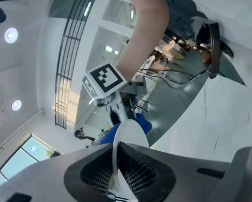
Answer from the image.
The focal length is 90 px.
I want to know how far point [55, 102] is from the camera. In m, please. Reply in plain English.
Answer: About 3.53 m.
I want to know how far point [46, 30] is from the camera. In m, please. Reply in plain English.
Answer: About 2.21 m.
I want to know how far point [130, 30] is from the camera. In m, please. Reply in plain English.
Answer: About 2.32 m.
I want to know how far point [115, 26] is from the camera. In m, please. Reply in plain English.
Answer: About 2.24 m.
